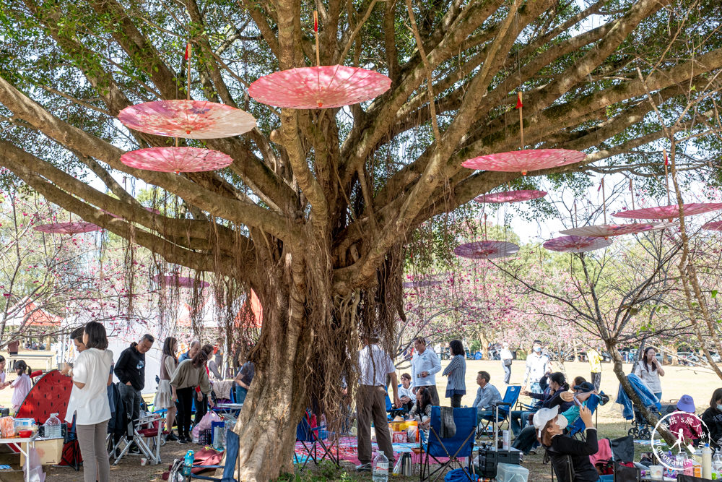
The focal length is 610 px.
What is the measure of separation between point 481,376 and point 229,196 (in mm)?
4773

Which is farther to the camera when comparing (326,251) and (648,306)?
(648,306)

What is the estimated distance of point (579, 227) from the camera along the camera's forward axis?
22.1 ft

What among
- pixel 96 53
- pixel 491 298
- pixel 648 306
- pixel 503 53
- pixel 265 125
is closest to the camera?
pixel 503 53

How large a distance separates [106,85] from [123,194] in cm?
119

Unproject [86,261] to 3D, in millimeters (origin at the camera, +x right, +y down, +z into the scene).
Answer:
(-5568, 410, 12305)

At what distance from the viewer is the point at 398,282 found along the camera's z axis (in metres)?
6.29

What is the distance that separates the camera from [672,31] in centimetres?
582

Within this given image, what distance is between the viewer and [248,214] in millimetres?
5141

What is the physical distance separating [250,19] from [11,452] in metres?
5.22

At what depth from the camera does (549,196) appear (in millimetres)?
9070

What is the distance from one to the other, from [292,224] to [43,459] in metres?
3.04

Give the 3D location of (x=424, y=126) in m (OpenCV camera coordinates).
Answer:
(0.74, -1.33, 7.08)

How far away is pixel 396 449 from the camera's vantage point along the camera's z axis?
24.2ft

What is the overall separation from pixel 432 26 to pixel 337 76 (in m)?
3.74

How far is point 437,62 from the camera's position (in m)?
4.98

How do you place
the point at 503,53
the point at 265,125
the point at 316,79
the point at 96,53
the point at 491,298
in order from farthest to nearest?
the point at 491,298 → the point at 265,125 → the point at 96,53 → the point at 503,53 → the point at 316,79

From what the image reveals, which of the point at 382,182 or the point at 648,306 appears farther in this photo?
the point at 648,306

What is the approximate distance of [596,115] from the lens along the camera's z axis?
5660 millimetres

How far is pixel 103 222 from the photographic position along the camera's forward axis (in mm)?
5910

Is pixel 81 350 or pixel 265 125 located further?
pixel 265 125

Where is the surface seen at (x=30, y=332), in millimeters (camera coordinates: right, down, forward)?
(-5037, 1398, 9258)

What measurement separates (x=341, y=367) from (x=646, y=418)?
13.1 feet
